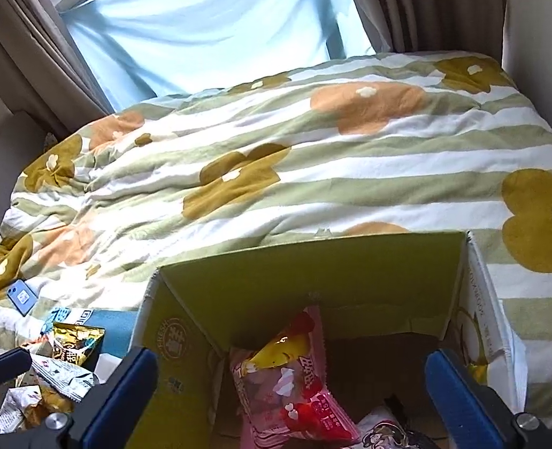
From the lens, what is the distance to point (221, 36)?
47.18 inches

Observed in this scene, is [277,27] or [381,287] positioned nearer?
[381,287]

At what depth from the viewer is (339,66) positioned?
38.97 inches

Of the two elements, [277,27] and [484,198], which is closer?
[484,198]

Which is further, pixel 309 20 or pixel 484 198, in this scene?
pixel 309 20

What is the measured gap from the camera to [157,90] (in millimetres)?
1419

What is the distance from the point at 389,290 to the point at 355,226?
34.2 cm

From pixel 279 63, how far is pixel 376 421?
1353mm

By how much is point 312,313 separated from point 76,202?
109.6cm

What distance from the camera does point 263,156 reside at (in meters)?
0.80

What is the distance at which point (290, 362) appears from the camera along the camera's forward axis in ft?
0.75

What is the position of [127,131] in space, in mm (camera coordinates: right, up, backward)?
(-569, 366, -1143)

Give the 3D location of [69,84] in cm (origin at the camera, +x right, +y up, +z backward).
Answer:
(-91.9, 64.8, -116.5)

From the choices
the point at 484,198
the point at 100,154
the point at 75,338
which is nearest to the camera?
the point at 75,338

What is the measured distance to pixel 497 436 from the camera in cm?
5.5

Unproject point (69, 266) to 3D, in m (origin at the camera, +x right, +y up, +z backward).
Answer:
(-0.621, -0.108, -0.841)

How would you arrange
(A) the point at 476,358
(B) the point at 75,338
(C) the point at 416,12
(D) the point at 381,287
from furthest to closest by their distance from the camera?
(C) the point at 416,12 → (B) the point at 75,338 → (D) the point at 381,287 → (A) the point at 476,358

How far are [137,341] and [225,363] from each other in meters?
0.12

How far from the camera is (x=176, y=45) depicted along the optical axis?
1.24m

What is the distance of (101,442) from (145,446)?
0.18 metres

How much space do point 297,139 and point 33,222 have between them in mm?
950

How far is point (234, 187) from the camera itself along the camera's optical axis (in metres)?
0.74

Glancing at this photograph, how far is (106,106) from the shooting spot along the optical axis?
1.37 metres
